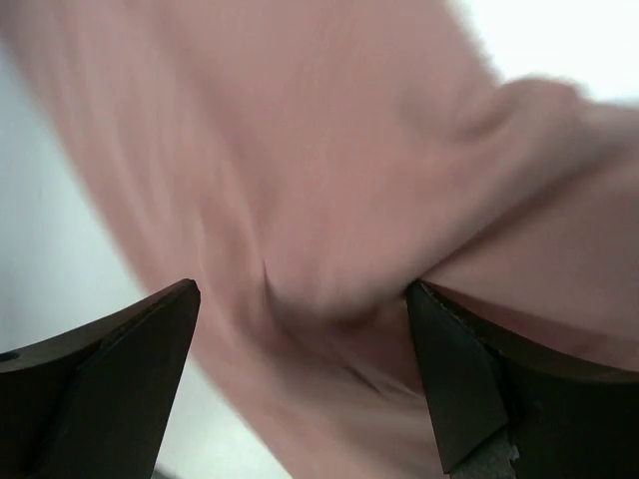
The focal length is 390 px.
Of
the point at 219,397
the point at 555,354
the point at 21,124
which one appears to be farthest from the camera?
the point at 21,124

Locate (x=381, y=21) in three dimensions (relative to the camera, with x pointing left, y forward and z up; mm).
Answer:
(-22, 135, 78)

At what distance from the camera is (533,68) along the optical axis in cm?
11.3

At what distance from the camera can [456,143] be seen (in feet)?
0.43

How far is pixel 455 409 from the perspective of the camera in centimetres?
9.9

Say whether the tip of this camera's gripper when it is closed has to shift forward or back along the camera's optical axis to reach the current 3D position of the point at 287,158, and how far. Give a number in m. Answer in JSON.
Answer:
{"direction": "forward", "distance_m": 0.022}

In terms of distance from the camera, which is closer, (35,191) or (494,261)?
(494,261)

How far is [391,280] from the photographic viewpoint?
0.15 m

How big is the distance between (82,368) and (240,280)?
125mm

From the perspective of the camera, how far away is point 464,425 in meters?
0.09

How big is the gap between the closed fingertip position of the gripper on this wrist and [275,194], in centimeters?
5.1

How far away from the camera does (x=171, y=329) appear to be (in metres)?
0.12

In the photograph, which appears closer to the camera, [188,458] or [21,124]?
[188,458]

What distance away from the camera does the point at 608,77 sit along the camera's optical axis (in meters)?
0.11

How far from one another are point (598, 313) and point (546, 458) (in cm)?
7.1

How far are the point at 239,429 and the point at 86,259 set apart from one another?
166 millimetres

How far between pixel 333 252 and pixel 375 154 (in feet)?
0.14

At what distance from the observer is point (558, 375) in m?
0.06

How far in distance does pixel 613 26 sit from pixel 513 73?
0.081 feet

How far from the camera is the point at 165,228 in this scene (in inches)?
8.88

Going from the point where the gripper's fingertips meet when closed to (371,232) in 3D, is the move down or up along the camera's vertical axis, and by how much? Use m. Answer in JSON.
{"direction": "up", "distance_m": 0.022}

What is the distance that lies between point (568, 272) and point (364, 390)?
0.318ft

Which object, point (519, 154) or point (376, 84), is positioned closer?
point (519, 154)

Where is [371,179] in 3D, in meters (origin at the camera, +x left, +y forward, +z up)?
(-0.020, 0.151, 0.026)

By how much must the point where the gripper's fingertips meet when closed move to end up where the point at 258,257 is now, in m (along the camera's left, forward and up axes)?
(0.024, 0.041, 0.010)

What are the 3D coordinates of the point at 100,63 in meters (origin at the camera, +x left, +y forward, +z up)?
(0.128, 0.226, 0.107)

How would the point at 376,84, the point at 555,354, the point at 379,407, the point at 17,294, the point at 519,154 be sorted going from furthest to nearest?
the point at 17,294, the point at 379,407, the point at 376,84, the point at 519,154, the point at 555,354
